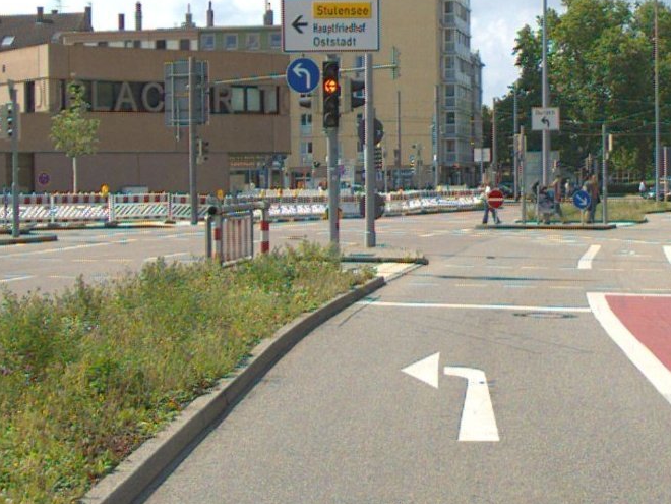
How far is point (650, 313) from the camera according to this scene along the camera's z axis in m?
19.5

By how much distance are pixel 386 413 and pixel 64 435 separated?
2891 mm

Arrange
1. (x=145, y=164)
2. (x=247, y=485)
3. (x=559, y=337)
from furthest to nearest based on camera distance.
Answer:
1. (x=145, y=164)
2. (x=559, y=337)
3. (x=247, y=485)

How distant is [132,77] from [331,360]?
64.3m

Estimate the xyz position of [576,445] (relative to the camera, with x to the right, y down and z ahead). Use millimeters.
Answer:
(1423, 1086, 9667)

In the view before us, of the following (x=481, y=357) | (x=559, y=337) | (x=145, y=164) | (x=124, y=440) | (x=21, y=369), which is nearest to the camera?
(x=124, y=440)

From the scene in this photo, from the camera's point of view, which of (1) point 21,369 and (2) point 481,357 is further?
(2) point 481,357

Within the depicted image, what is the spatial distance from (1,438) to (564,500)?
2884 millimetres

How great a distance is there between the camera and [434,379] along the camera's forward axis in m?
12.8

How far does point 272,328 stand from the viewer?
14743 mm

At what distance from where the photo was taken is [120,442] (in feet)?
29.1

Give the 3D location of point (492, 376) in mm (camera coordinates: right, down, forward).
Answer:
(1239, 929, 12902)

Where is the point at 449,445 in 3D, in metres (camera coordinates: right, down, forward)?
(0.67, 1.08, 9.66)

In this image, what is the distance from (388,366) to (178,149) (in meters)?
65.5

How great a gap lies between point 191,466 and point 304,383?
3.67 meters

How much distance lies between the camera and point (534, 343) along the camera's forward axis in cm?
1558

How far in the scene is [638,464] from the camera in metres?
9.00

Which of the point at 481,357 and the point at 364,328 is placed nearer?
the point at 481,357

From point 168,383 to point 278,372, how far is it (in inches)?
85.3

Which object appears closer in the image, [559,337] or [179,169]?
[559,337]

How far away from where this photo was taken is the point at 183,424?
965 cm

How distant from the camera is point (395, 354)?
14491 millimetres

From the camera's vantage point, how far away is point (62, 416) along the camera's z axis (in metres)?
9.12
